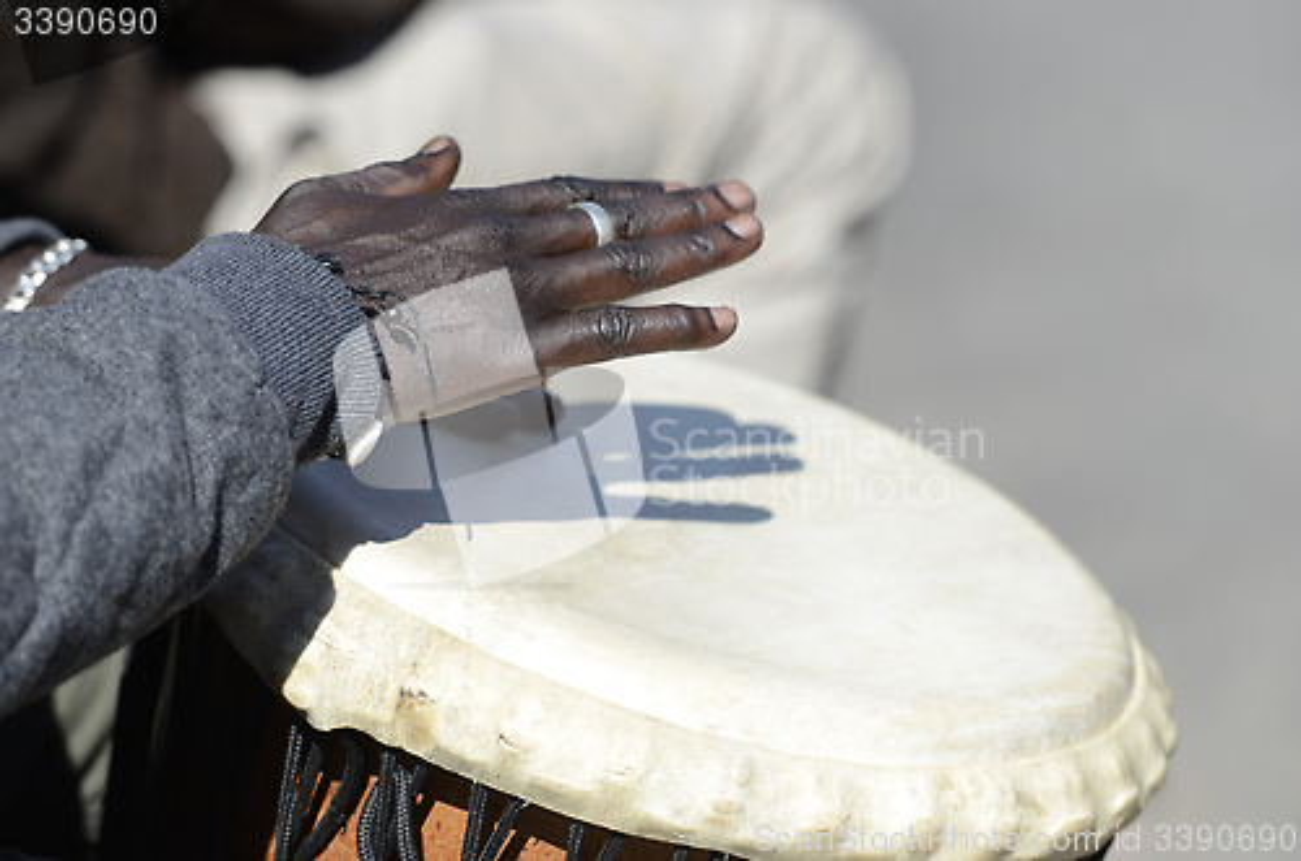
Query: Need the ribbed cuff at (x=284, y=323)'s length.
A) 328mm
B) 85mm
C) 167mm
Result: B
